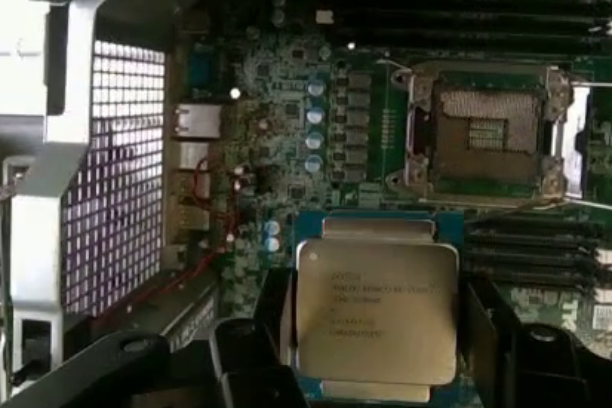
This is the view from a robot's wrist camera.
After turning this image 90 degrees to the right, is the open metal-framed socket in the bottom or top half?
=> bottom
Would shifting the open metal-framed socket a little to the right in the picture bring it closer to the cpu there?
=> no
Does the cpu fail to be farther from the lens than the open metal-framed socket?
=> yes
Zoomed in at the bottom of this image and scrolling up, which of the open metal-framed socket or the cpu comes into view first?
=> the cpu
